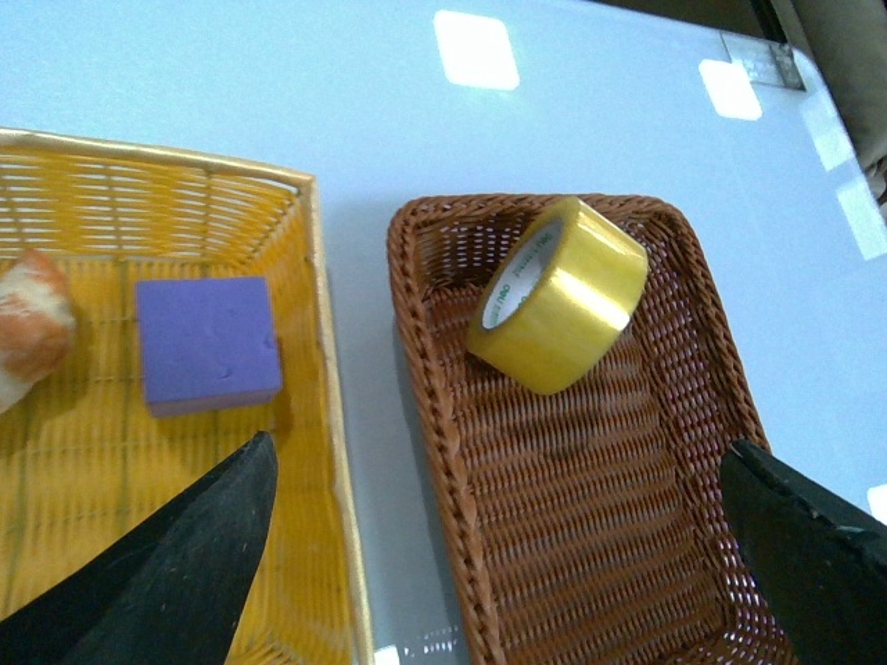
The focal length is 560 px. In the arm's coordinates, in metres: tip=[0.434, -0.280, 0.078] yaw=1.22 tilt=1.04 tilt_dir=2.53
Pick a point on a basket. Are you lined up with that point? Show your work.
Basket: at (596, 539)
Where the gripper would land if lowered straight down: (273, 553)
Gap right in the picture ≈ 0.210 m
Gap up in the picture ≈ 0.019 m
Picture right, in the arm's axes = (cos(yaw), sin(yaw)) = (cos(1.22), sin(1.22)) = (0.344, 0.939)
Picture up, in the arm's axes = (-sin(yaw), cos(yaw)) = (-0.939, 0.344)
Move = gap right · picture right + gap up · picture up = 0.210 · (0.344, 0.939) + 0.019 · (-0.939, 0.344) = (0.054, 0.204) m
New position = tip + move = (0.434, -0.280) + (0.054, 0.204) = (0.488, -0.076) m
Distance to move = √(0.054² + 0.204²) = 0.211 m
Lined up (within 0.02 m)? 0.211 ≥ 0.02, so no
